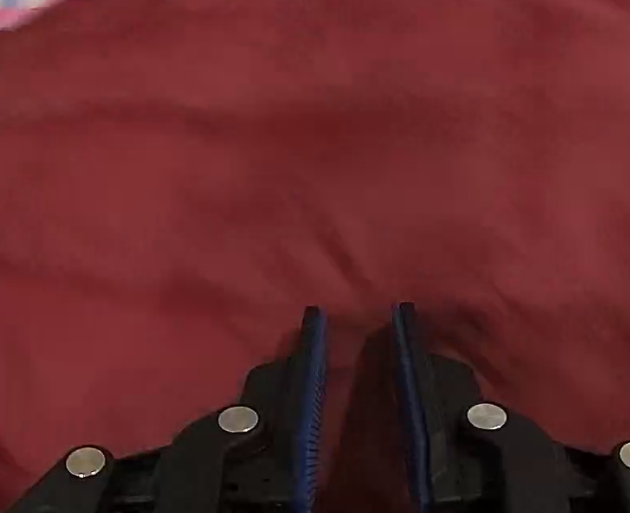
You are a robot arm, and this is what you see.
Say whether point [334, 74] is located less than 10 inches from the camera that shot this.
Yes
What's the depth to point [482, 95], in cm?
About 18.9 centimeters
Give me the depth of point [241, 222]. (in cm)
About 19.0 centimeters
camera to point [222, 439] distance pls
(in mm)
About 80 millimeters
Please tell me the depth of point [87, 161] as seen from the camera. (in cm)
About 22.9 centimeters
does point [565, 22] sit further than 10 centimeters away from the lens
Yes
